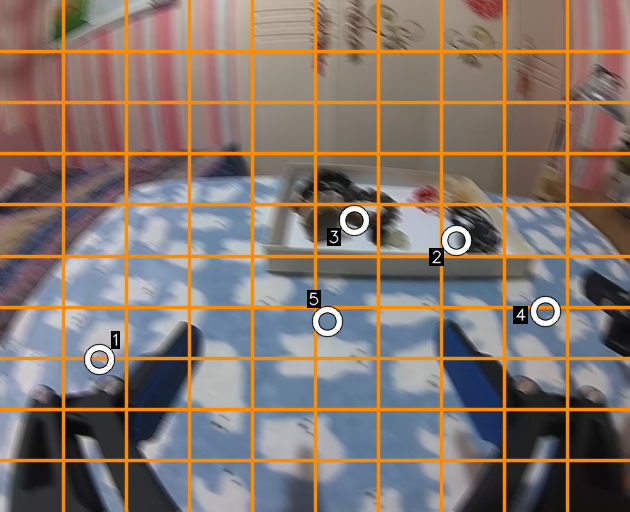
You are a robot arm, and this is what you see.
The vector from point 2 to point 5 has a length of 0.227 m.
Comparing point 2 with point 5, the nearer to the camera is point 5.
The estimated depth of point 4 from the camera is 0.251 m.
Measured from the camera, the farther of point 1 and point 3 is point 3.
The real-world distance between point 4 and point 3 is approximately 0.275 m.
